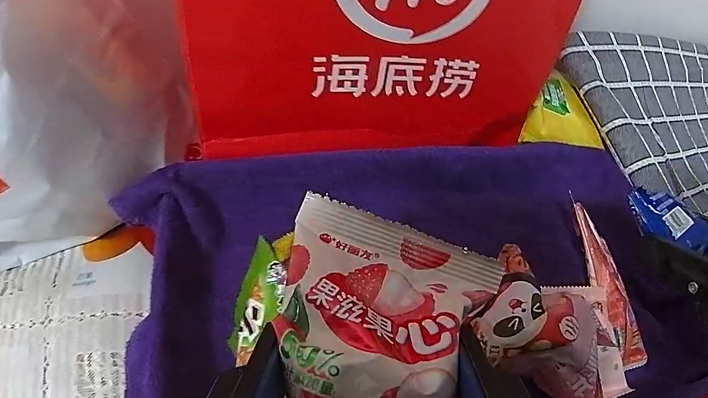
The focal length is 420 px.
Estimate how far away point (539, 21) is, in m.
0.20
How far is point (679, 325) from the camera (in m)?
0.22
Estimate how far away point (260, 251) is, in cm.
16.6
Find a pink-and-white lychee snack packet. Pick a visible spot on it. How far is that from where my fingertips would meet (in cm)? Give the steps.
Where the fingertips would meet: at (366, 336), depth: about 13.1 cm
Pink-and-white lychee snack packet: at (369, 324), depth: about 10.6 cm
Ahead = object depth - fingertip depth = 10.6 - 13.1 = -2.5 cm
Right of the fingertips: about 0.1 cm
Down from the fingertips: about -1.0 cm
Distance = sqrt(ahead^2 + right^2 + down^2) = sqrt((-2.5)^2 + 0.1^2 + (-1.0)^2) = 2.7 cm
